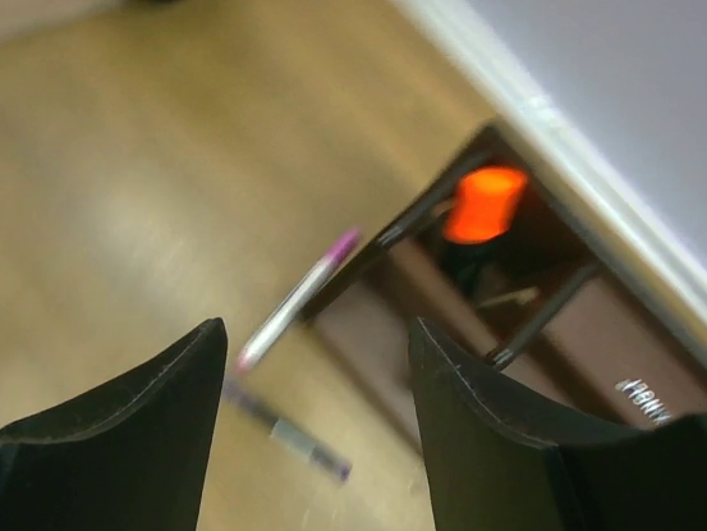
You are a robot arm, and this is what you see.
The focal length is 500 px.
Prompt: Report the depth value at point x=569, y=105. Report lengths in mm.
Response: 419mm from the camera.

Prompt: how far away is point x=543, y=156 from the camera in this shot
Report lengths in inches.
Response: It's about 16.3in away.

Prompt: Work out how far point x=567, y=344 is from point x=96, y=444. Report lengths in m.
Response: Somewhere around 0.218m.

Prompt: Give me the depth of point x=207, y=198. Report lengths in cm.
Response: It's 35.3cm away.

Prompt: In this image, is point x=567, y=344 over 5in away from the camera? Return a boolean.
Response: True

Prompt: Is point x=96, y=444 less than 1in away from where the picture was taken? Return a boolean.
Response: False

